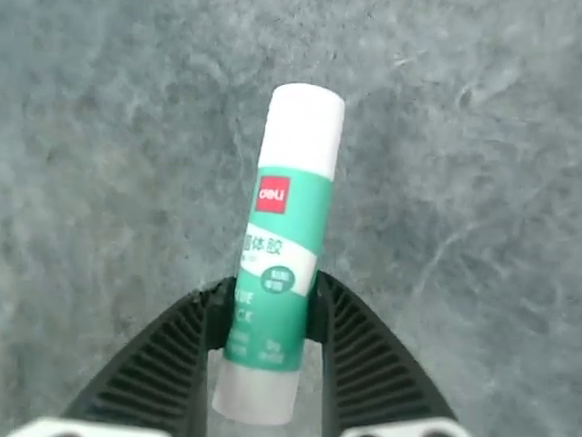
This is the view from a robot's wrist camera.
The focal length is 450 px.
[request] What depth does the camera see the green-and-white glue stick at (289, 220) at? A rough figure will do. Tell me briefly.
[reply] 5 inches, roughly.
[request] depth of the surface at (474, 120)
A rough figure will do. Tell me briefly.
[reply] 7 inches, roughly.
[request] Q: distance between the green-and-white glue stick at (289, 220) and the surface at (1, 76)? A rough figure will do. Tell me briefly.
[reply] Roughly 5 inches in a straight line.
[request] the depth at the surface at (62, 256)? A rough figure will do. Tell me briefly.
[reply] Its depth is about 7 inches.
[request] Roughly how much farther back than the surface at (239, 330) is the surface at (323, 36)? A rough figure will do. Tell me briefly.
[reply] Just about 2 inches.
